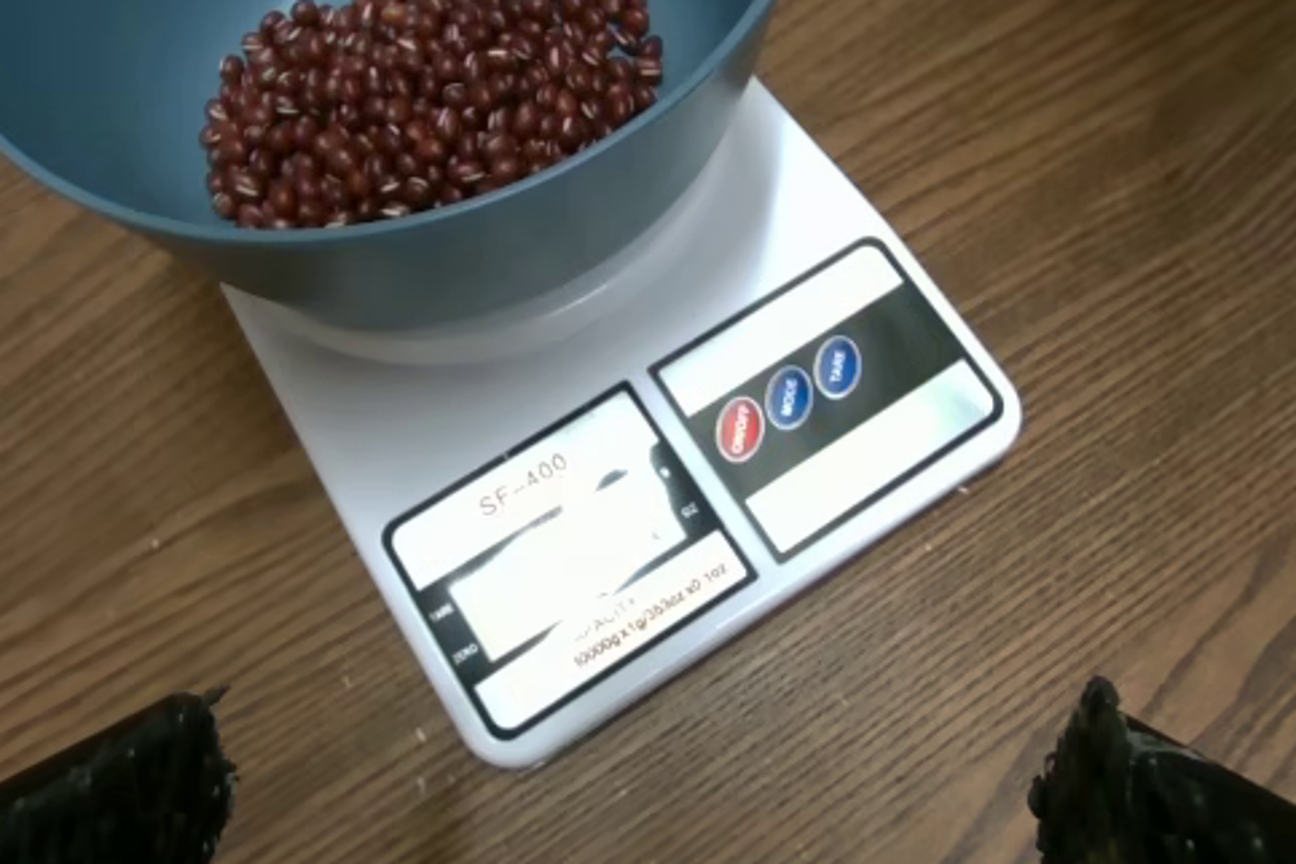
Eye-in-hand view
- Teleop here, how wide is the display located at (570, 554) so I can set the jaws?
- 6.8 cm
- Guess how far the bowl located at (79, 38) is from the lens.
- 18.9 cm
- What depth does the camera see the scale located at (610, 460) at?
- 20.5 cm
